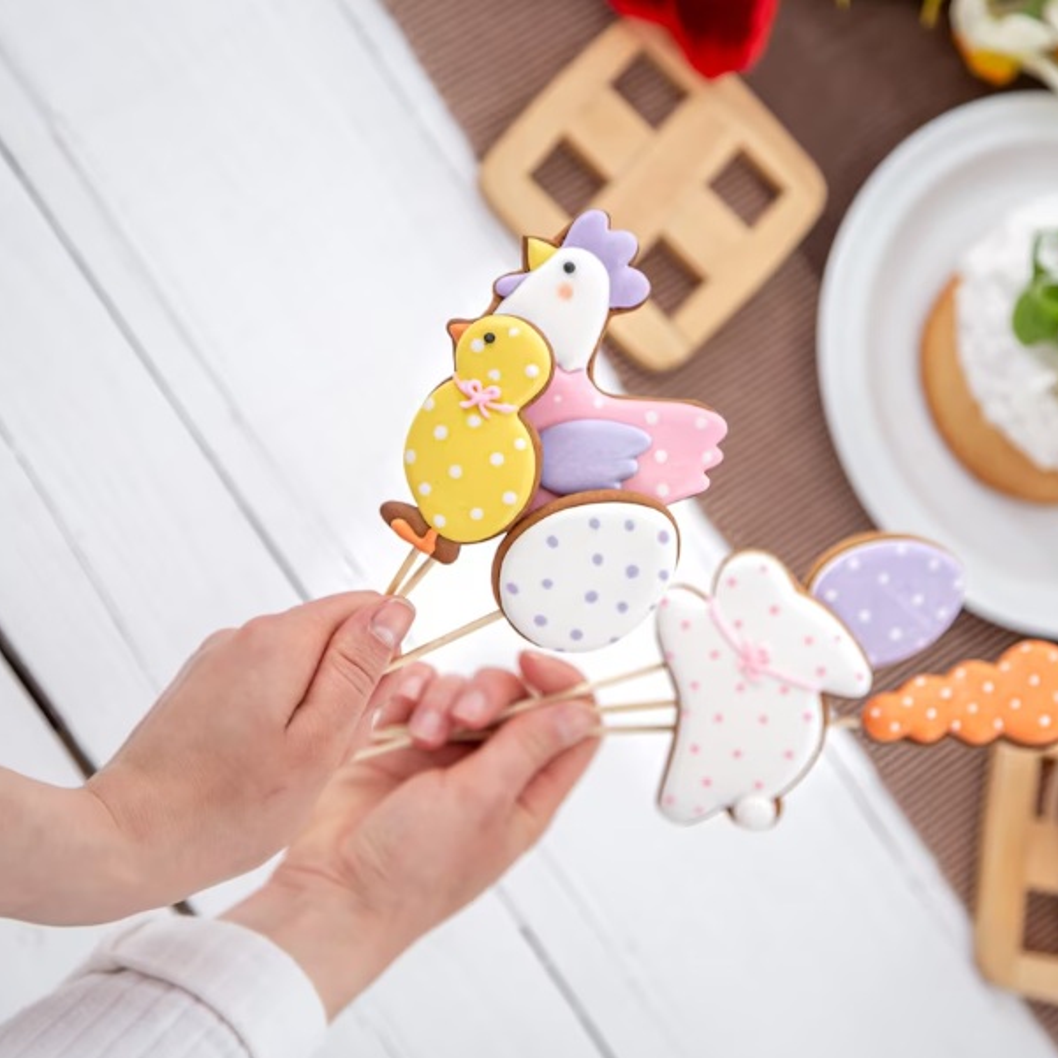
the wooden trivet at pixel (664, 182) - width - 11 centimeters
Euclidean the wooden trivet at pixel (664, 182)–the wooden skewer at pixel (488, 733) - 22 centimeters
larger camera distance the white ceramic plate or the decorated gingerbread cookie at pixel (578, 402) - the white ceramic plate
